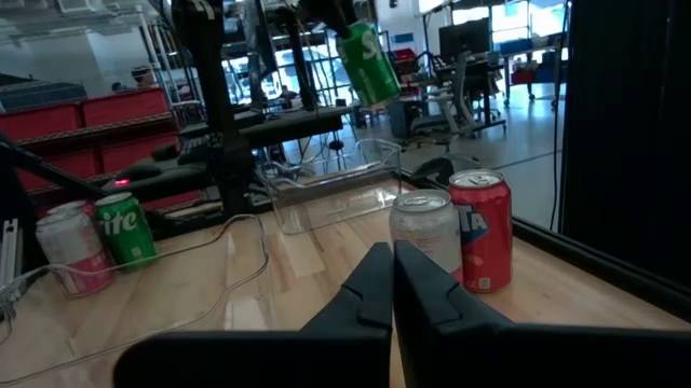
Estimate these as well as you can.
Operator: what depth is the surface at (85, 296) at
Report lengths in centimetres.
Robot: approximately 52.6 cm
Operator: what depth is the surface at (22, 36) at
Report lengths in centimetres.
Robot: approximately 361.3 cm
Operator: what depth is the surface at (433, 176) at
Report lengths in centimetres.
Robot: approximately 74.7 cm
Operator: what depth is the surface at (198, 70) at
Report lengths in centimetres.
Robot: approximately 63.4 cm
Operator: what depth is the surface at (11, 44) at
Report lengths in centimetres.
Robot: approximately 359.9 cm
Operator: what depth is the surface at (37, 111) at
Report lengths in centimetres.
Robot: approximately 231.7 cm
